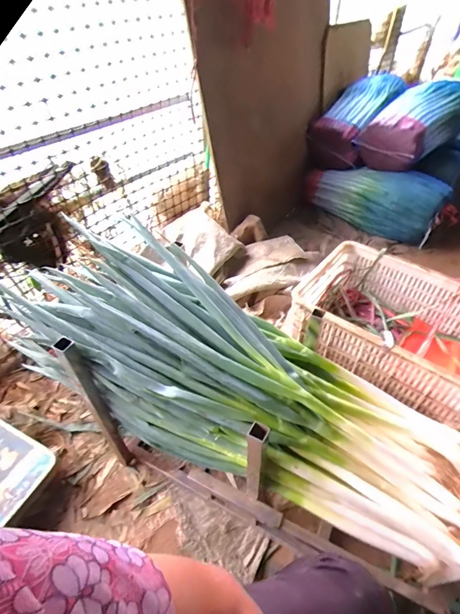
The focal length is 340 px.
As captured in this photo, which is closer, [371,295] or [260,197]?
[371,295]

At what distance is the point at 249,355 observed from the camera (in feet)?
2.03

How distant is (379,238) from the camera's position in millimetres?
1448

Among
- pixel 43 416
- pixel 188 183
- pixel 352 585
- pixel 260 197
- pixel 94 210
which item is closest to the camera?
pixel 352 585

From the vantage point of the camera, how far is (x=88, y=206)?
1087mm

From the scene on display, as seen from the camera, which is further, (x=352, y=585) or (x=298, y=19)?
(x=298, y=19)

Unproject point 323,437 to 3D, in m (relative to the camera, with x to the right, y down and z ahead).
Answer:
(0.163, 0.227, 0.580)

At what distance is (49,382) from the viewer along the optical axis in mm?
1070

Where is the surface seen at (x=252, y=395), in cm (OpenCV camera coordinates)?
(3.9, 15.4, 58.3)

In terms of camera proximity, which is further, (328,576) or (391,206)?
(391,206)

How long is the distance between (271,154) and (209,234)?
0.57 m

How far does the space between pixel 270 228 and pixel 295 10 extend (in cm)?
79.3

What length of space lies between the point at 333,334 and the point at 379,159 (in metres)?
0.99

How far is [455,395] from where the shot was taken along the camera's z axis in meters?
0.73

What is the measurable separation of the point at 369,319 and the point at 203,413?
0.68m

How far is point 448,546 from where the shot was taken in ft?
1.60

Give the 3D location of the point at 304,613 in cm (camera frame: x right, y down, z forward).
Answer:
(8.2, 33.7, 36.3)

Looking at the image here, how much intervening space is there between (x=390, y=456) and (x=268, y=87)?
134.3 cm

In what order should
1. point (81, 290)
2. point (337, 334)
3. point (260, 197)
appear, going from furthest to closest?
point (260, 197)
point (337, 334)
point (81, 290)

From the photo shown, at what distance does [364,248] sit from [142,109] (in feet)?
2.56

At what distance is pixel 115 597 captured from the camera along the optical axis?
19.7 cm

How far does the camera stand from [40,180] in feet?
3.02

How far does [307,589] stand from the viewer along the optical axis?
1.251 ft
